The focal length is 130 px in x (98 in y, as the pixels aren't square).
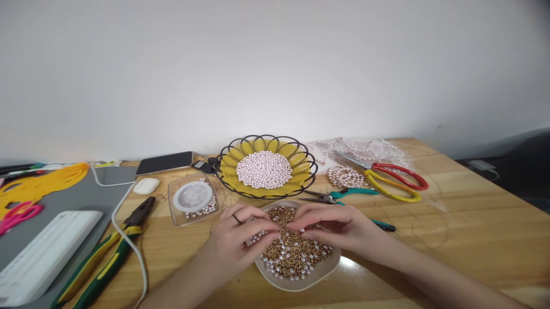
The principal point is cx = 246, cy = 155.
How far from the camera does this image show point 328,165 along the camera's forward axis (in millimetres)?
332

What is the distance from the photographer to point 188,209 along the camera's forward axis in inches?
10.74

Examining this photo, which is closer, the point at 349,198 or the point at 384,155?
the point at 349,198

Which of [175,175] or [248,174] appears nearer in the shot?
[248,174]

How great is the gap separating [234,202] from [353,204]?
238mm

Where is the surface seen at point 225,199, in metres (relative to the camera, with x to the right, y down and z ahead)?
(-0.045, 0.128, 0.294)

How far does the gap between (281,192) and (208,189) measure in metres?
0.15

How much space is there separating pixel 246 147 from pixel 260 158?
5.4 cm

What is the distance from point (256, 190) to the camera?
271 mm

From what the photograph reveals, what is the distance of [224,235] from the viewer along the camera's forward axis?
165mm

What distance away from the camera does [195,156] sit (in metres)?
0.39

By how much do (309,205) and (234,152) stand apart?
0.22 meters

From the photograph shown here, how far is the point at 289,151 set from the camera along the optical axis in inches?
13.29

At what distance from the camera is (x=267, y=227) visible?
0.18 meters

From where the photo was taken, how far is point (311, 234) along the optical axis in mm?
164

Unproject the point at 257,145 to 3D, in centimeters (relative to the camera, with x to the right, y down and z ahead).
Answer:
(3.0, -3.5, 36.2)

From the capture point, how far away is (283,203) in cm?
26.9

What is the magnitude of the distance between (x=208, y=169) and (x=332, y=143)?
356mm

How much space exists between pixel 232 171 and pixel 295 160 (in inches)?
6.19

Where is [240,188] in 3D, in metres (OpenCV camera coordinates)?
(-0.012, 0.090, 0.273)
